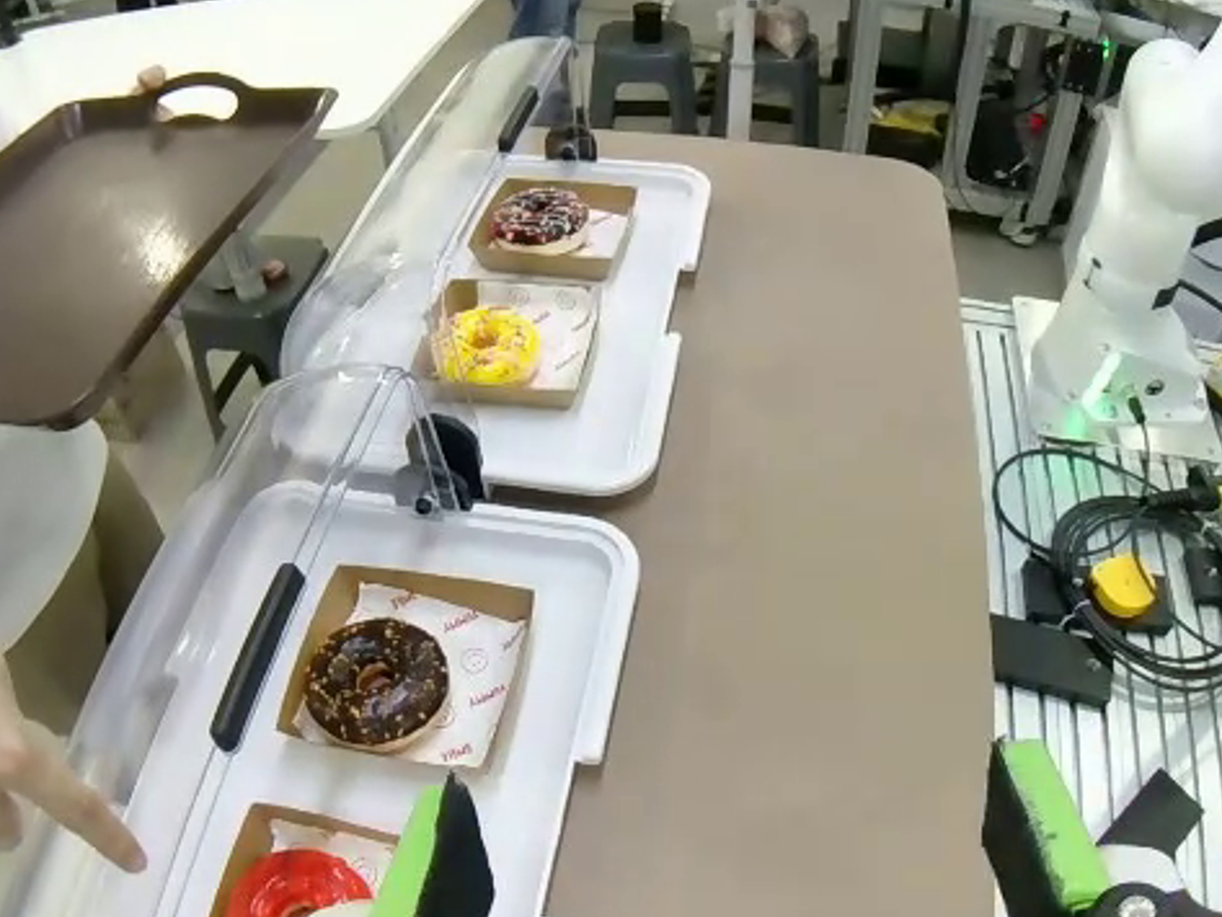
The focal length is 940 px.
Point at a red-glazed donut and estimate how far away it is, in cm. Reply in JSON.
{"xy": [288, 884], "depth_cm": 47.6}
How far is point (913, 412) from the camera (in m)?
0.758
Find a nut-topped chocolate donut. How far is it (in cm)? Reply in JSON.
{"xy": [375, 683], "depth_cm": 56.6}
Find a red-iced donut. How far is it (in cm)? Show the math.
Pixel: (541, 213)
Endpoints: (492, 216), (587, 216)
Span in pixels = 587 - 492 = 95 px
Physical span: about 9.3 cm
Distance = focal length * physical span / span in pixels = 940 * 9.3 / 95 = 92.0 cm
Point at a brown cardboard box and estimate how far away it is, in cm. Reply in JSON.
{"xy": [605, 197], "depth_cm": 92.0}
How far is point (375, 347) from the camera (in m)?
0.537
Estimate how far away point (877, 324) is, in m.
0.829
